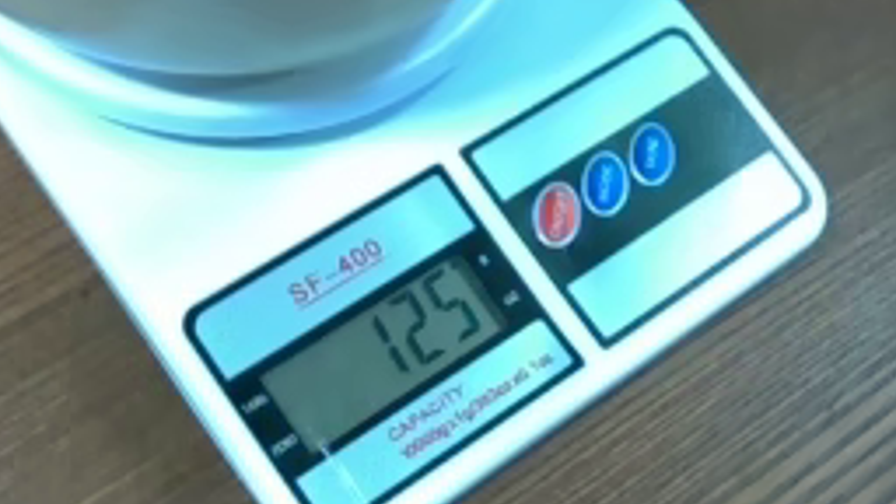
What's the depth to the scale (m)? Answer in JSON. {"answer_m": 0.248}
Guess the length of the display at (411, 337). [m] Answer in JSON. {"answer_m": 0.051}
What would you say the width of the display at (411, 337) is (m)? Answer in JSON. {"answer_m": 0.020}
